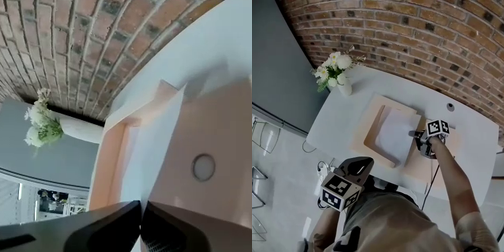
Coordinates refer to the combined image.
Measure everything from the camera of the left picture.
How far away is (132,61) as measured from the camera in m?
0.387

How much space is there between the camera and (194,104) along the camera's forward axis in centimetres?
13.9

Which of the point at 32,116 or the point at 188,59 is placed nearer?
the point at 188,59

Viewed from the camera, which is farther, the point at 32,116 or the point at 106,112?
the point at 106,112

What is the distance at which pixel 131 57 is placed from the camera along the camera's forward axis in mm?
376

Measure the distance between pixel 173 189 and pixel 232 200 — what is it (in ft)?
0.224

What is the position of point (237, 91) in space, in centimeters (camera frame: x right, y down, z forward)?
(11.0, -3.9, 9.0)

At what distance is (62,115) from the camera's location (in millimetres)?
856

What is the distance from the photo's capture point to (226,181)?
73 millimetres

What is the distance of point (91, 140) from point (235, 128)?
466mm

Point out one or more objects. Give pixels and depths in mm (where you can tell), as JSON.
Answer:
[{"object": "paper", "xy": [153, 143]}, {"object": "round snap", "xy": [204, 167], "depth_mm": 97}]

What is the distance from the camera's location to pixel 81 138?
18.33 inches

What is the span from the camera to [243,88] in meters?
0.085

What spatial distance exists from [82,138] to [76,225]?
437mm

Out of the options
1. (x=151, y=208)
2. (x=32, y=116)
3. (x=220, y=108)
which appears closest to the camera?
(x=151, y=208)

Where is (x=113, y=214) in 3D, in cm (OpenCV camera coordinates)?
(-1.1, 6.3, 7.2)

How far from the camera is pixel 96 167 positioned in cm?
25.2

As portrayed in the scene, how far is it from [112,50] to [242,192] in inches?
17.55
